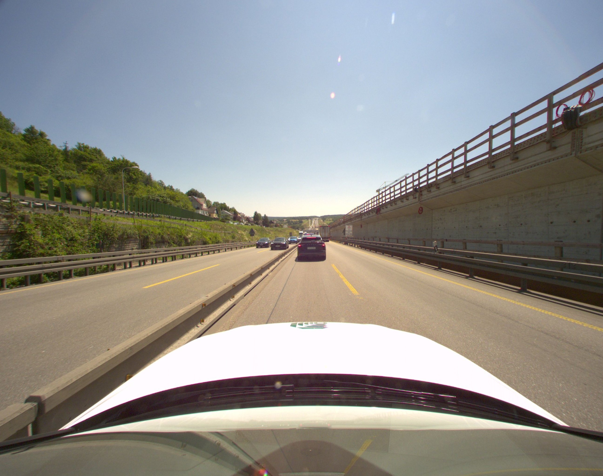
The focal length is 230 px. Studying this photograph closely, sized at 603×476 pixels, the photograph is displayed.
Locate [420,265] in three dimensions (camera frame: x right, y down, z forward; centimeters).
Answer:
(557, 139, 1095)

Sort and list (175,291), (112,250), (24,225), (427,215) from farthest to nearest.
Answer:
(427,215), (112,250), (24,225), (175,291)

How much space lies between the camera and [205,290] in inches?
261

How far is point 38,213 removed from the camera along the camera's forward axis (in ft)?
30.3

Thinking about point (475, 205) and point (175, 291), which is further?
point (475, 205)

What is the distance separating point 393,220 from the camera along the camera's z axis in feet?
83.3

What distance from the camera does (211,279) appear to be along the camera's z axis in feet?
27.7

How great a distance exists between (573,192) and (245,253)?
20063mm

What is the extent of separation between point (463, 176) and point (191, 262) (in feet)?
54.4

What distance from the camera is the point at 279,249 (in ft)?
90.6

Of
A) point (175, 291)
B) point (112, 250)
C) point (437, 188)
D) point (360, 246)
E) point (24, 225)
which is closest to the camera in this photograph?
point (175, 291)

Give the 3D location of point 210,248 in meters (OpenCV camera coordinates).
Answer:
(-9.02, 1.13, 21.34)

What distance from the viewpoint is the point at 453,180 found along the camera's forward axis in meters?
12.7

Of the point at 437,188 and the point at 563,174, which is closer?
the point at 563,174

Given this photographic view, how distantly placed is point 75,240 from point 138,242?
4307mm

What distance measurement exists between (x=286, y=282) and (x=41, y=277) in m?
9.04

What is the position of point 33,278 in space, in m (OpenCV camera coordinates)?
(-9.56, 1.46, 7.93)

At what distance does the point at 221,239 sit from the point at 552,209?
29297mm

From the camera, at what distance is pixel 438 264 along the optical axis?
1020 cm

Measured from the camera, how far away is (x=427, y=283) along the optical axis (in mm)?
7008

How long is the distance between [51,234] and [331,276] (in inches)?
463

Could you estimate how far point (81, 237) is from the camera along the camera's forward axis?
10596 mm

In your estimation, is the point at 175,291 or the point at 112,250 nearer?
the point at 175,291
